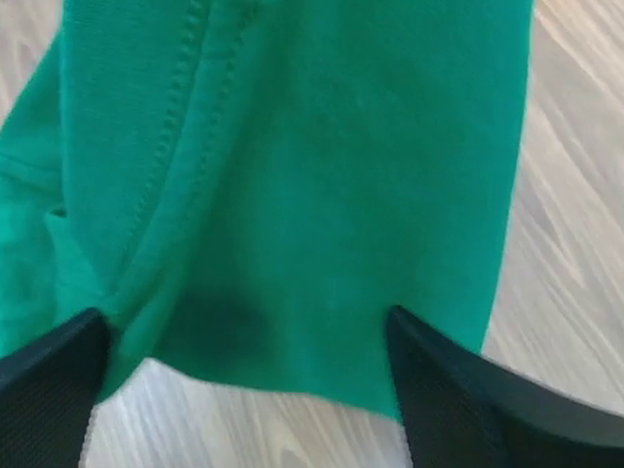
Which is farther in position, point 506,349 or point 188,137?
point 506,349

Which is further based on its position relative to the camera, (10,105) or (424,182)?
(10,105)

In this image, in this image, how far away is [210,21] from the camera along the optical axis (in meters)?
0.106

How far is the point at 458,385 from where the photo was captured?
0.096 m

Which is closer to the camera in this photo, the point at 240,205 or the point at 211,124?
the point at 211,124

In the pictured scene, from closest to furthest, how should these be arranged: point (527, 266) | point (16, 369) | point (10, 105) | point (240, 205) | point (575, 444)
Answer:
point (575, 444), point (16, 369), point (240, 205), point (527, 266), point (10, 105)

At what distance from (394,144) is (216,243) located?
1.91 inches

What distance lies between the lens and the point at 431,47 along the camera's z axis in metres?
0.125

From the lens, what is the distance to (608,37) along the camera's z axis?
17.02 inches

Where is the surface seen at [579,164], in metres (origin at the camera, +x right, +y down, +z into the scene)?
(0.177, -0.046, 0.398)

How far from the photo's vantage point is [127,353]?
13.6 cm

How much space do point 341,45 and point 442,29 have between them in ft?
0.070

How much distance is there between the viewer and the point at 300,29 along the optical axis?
0.117 metres

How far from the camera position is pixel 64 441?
0.115 m

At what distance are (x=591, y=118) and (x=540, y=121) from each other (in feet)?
0.111

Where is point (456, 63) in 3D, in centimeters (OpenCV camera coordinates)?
(3.1, -3.7, 12.7)

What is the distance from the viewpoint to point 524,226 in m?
0.384

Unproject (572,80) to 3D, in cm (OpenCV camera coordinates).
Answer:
(18.2, -10.8, 42.1)

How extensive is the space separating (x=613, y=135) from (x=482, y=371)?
1.180 ft

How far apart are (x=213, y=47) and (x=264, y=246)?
0.172 feet

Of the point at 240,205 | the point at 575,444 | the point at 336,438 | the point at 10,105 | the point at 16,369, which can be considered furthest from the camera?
the point at 10,105

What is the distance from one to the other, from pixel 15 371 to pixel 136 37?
6.6 cm

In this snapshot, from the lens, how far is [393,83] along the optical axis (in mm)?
128
